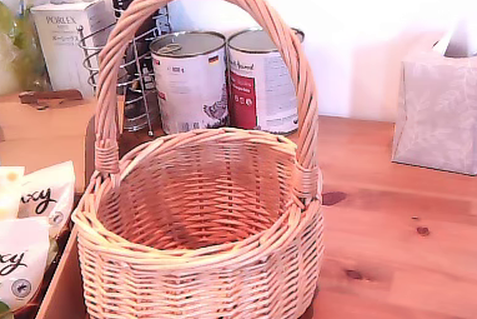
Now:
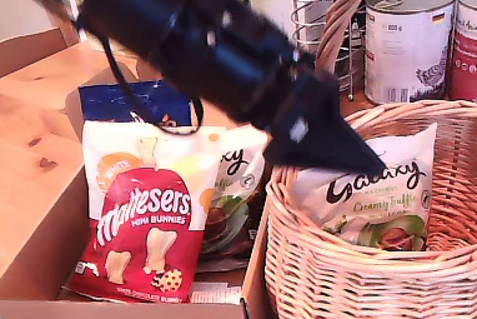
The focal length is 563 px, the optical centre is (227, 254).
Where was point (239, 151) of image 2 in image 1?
[46, 191]
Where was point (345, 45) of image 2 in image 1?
[138, 88]
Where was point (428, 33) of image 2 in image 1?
[208, 73]
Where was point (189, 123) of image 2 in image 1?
out of view
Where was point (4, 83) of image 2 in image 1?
out of view
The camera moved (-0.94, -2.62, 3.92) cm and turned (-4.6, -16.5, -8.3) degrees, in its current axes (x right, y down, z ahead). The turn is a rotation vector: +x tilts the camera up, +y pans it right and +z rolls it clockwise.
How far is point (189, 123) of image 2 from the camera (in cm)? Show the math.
Match in image 1: out of view, so can't triangulate
Depth ~ 53.4 cm
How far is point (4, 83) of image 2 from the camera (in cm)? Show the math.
Match in image 1: out of view, so can't triangulate
Depth ~ 96.6 cm
